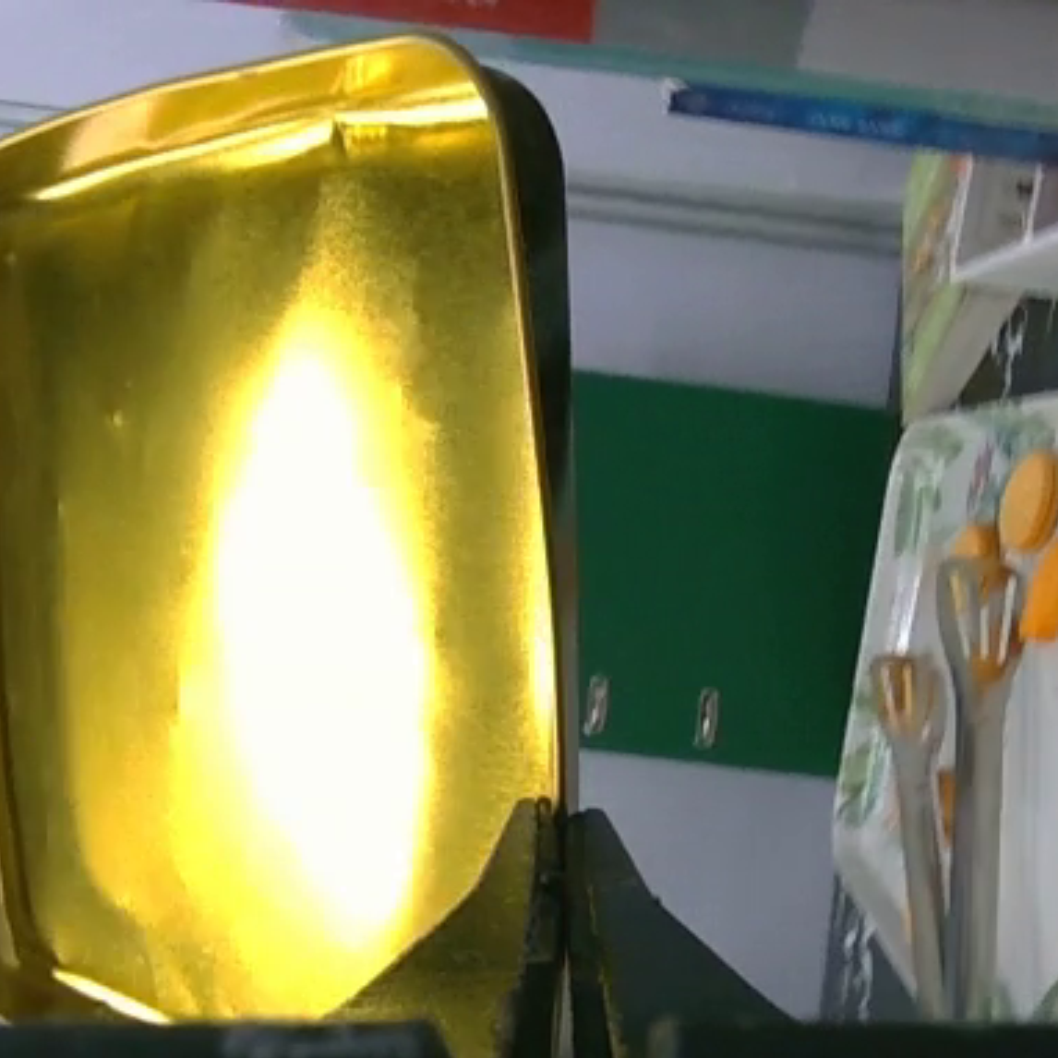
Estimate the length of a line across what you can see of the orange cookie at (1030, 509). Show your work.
Real size ≈ 4.7 cm
Endpoints: (1020, 551), (1045, 451)
Size in the image = sqrt((1045 - 1020)^2 + (551 - 451)^2) = 103 px
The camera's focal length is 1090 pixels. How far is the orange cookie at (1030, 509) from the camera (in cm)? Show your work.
Distance from the camera = focal length * real size / size in the image = 1090 * 4.7 / 103 = 49.7 cm
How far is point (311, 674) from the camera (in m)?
0.192
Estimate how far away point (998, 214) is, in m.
0.428
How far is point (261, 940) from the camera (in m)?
0.200
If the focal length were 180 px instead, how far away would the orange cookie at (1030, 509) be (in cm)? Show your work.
Distance from the camera = focal length * real size / size in the image = 180 * 4.7 / 103 = 8.2 cm
